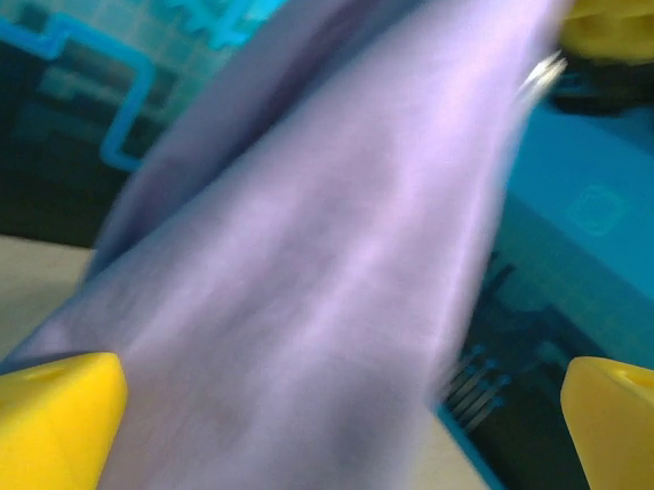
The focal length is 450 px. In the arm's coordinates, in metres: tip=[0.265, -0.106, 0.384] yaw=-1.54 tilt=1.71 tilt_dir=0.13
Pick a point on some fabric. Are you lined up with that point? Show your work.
Fabric: at (279, 289)
Where the gripper would land if it went straight down: (292, 439)
Gap right in the picture ≈ -0.020 m
Gap up in the picture ≈ 0.015 m
Picture right, in the arm's axes = (cos(yaw), sin(yaw)) = (cos(-1.54), sin(-1.54)) = (0.031, -1.000)
Picture up, in the arm's axes = (-sin(yaw), cos(yaw)) = (1.000, 0.031)
Move = gap right × picture right + gap up × picture up = -0.020 × (0.031, -1.000) + 0.015 × (1.000, 0.031) = (0.014, 0.020) m
New position = tip + move = (0.265, -0.106) + (0.014, 0.020) = (0.279, -0.086) m
Length of the move = √(0.014² + 0.020²) = 0.024 m
Lined up (within 0.02 m)? 0.024 ≥ 0.02, so no
